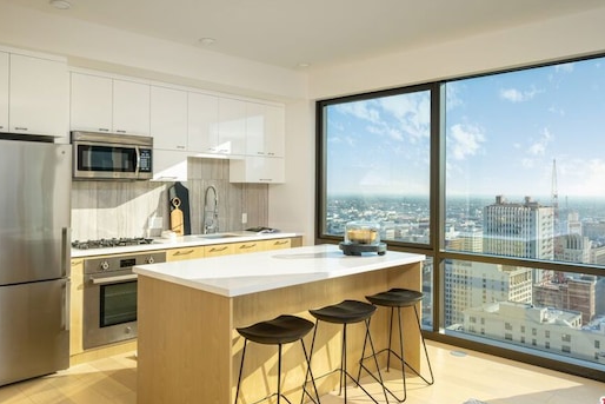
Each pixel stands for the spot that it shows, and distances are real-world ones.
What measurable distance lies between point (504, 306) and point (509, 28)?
7.47 feet

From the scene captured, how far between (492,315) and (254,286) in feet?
8.87

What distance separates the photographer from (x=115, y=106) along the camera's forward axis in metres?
4.21

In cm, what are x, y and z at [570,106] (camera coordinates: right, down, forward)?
(206, -74, 392)

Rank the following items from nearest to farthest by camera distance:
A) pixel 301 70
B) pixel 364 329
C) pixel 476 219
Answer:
pixel 364 329
pixel 476 219
pixel 301 70

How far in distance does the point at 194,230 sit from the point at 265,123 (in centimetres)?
143

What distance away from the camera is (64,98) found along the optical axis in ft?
12.2

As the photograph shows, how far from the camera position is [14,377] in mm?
3368

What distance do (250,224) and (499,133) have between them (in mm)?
2900

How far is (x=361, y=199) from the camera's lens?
5.32 m

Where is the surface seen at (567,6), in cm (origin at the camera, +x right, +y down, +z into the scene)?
(186, -137, 355)

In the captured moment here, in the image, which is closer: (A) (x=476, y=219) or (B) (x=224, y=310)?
(B) (x=224, y=310)

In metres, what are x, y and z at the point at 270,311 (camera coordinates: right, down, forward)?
(-0.19, 0.64, 2.92)

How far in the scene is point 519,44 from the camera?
399cm

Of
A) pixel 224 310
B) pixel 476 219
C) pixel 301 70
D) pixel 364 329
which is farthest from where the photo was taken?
pixel 301 70

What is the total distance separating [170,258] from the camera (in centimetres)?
431

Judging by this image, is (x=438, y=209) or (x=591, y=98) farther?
(x=438, y=209)

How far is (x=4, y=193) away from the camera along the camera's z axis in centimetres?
324

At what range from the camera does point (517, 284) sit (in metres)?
4.22

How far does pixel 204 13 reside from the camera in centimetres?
358

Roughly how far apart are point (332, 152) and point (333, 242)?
1.00 meters

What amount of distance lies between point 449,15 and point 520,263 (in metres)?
2.05
